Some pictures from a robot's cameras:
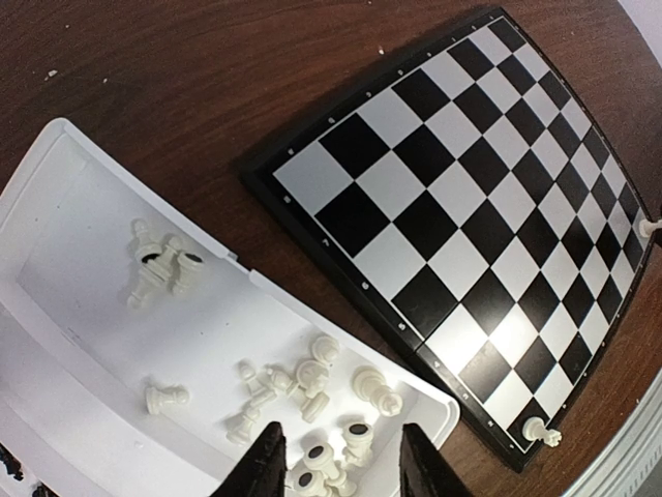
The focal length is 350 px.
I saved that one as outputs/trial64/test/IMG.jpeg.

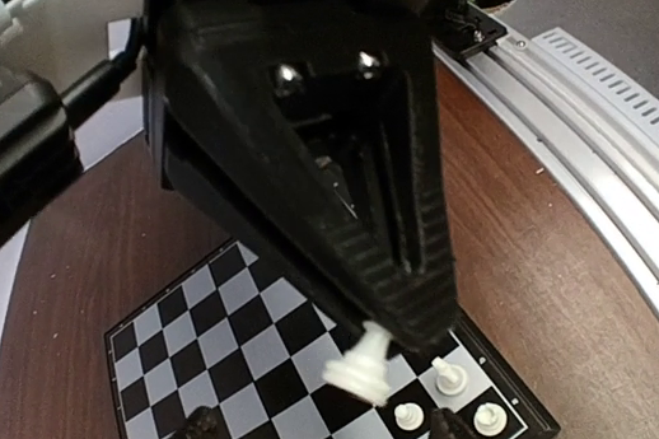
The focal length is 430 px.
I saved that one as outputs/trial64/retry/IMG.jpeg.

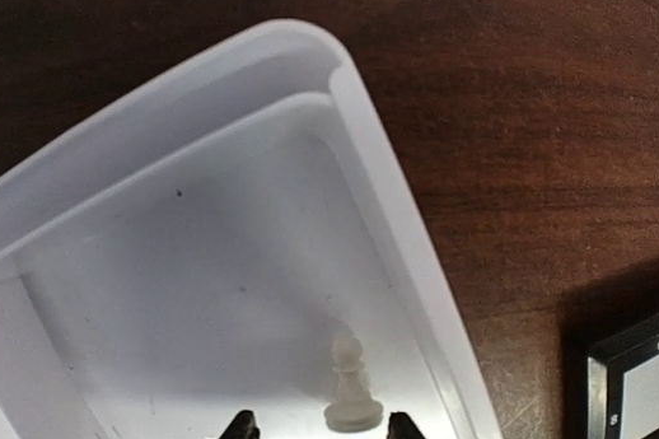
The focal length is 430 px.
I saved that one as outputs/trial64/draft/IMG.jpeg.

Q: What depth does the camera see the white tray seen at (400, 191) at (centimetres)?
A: Roughly 7.0 cm.
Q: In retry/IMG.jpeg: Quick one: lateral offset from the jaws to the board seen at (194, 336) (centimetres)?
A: Left 10.5 cm.
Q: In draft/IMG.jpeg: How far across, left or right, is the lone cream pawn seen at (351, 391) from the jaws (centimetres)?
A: Right 0.8 cm.
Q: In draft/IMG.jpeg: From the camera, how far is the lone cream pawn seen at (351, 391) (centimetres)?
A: Roughly 11.0 cm.
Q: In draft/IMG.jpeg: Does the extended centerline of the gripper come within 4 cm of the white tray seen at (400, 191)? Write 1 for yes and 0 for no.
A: 0
